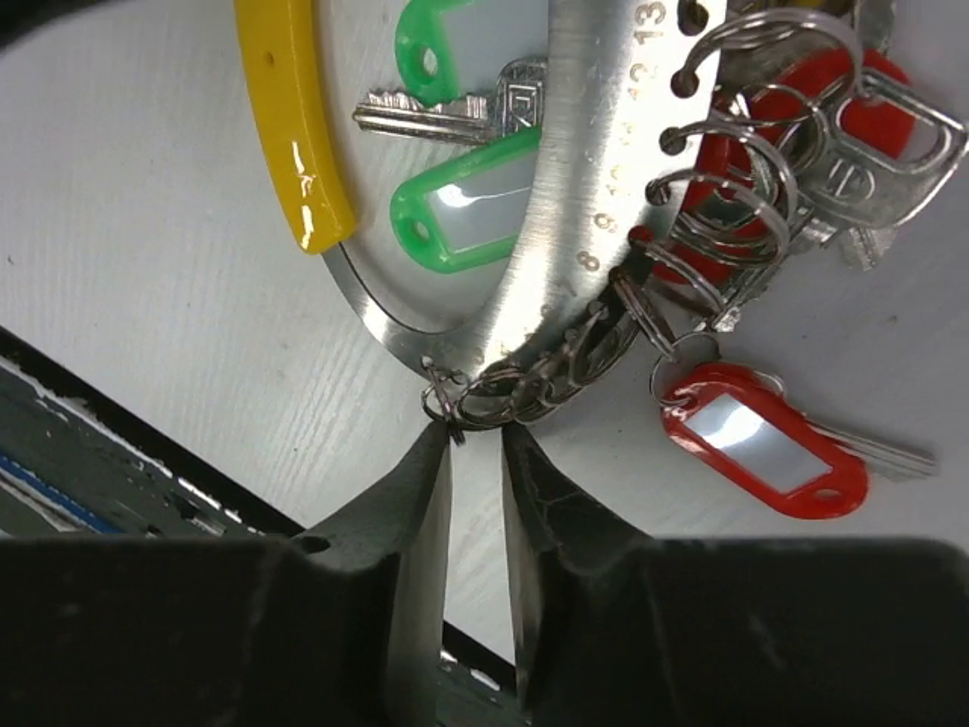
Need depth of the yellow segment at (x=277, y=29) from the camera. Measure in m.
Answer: I'd say 0.113 m.
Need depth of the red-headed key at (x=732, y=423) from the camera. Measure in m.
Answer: It's roughly 0.126 m from the lens.
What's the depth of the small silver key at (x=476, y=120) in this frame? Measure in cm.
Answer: It's about 11.2 cm away.
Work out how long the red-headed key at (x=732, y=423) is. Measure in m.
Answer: It's 0.048 m long.
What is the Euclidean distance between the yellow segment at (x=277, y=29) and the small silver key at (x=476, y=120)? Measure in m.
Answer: Somewhere around 0.042 m.
